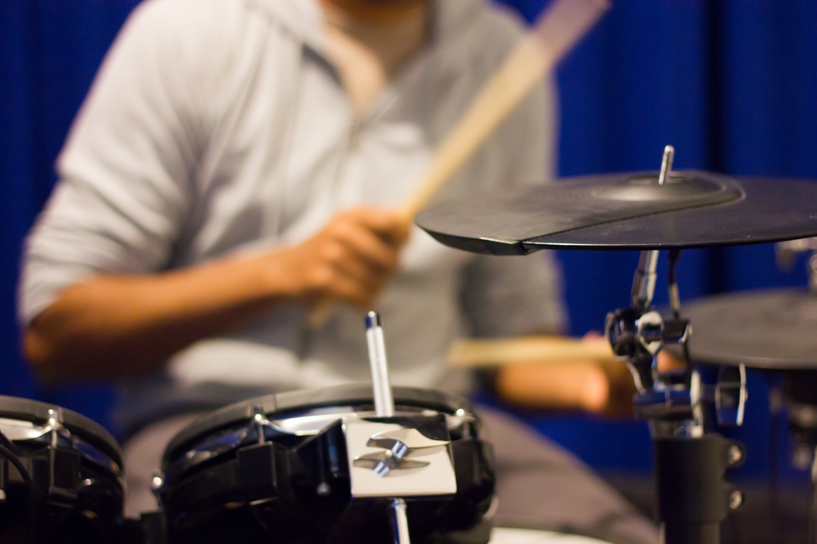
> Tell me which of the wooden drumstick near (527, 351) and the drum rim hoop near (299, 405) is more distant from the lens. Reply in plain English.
Between the drum rim hoop near (299, 405) and the wooden drumstick near (527, 351), the one that lies farther from the camera is the wooden drumstick.
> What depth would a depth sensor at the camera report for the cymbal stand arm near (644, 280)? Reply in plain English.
In camera coordinates, the cymbal stand arm near (644, 280) has a depth of 94.1cm.
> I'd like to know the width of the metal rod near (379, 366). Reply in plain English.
To fit around the metal rod near (379, 366), the fingers should spread 1.2cm.
